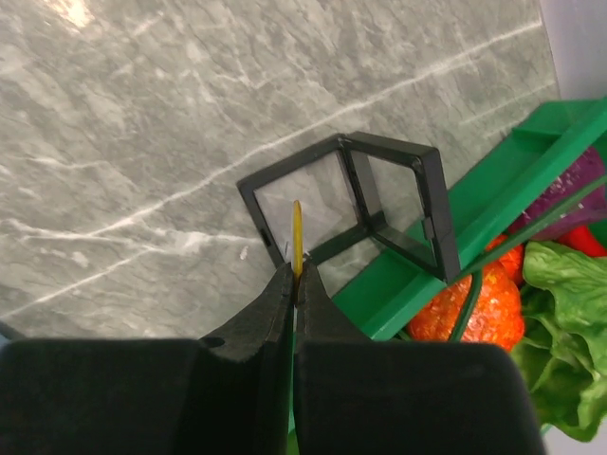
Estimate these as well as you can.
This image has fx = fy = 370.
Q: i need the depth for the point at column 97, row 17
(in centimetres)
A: ~15.7 centimetres
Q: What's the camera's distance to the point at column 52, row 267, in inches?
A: ~7.2 inches
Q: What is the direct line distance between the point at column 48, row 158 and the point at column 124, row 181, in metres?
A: ~0.032 metres
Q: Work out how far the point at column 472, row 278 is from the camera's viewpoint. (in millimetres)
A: ~209 millimetres
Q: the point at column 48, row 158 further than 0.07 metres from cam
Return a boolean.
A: true
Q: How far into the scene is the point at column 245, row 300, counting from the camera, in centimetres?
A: ~23.2 centimetres
